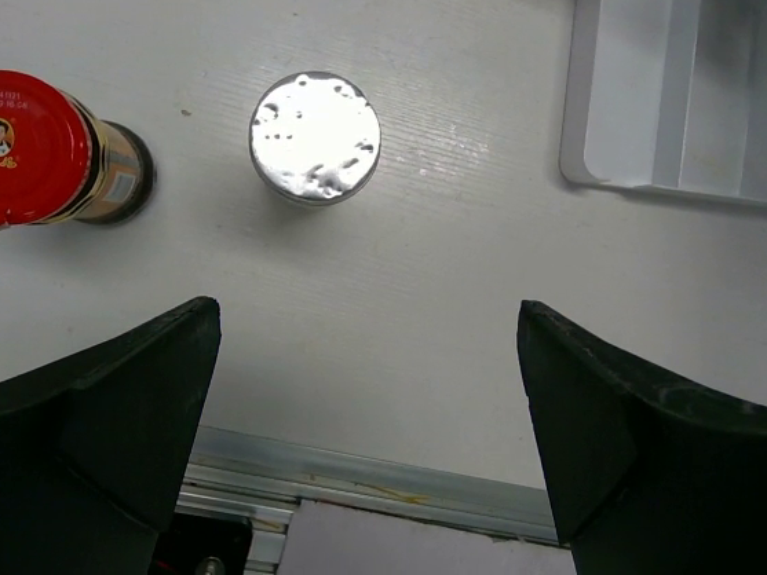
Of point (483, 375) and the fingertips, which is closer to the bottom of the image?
point (483, 375)

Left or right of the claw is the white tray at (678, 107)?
right

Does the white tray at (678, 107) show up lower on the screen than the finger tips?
no

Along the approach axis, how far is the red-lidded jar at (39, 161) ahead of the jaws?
approx. 9 centimeters

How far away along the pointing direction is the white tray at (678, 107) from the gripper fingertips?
approx. 26 centimeters

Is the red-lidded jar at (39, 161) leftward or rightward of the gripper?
left

